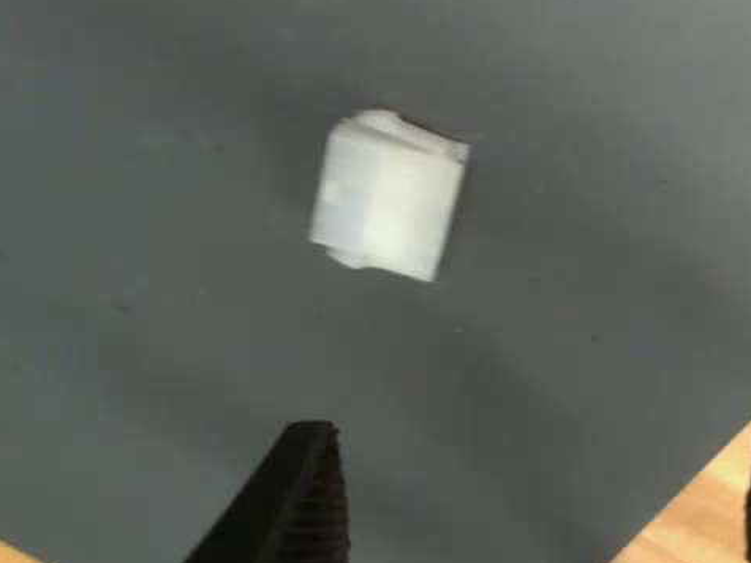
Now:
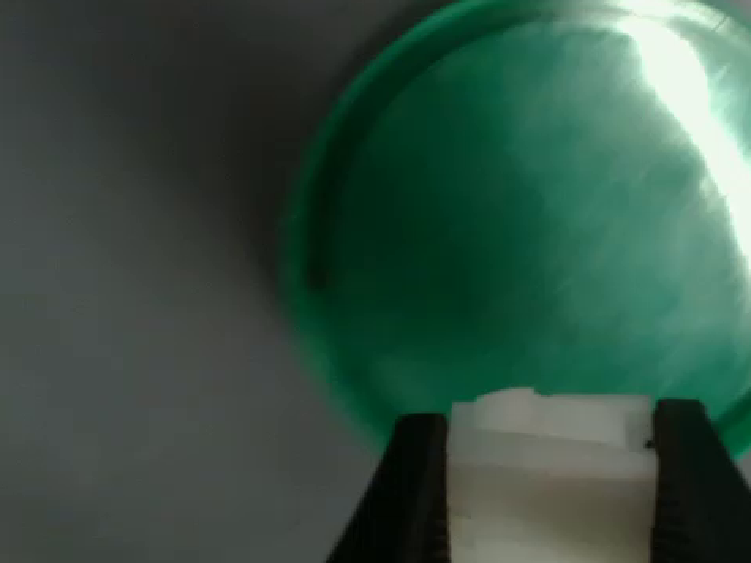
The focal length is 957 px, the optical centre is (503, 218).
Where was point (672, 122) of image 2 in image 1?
out of view
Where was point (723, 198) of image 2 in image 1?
out of view
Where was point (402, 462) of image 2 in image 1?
on the gripper
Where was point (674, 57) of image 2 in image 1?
out of view
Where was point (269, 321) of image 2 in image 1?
out of view
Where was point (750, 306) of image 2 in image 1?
out of view
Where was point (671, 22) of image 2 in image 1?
out of view
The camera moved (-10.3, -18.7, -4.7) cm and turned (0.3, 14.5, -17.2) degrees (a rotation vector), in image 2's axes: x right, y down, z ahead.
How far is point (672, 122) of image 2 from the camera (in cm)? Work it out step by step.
In image 1: out of view, so can't triangulate
Depth ≈ 14.1 cm
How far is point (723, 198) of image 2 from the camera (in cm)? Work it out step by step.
In image 1: out of view, so can't triangulate
Depth ≈ 14.6 cm
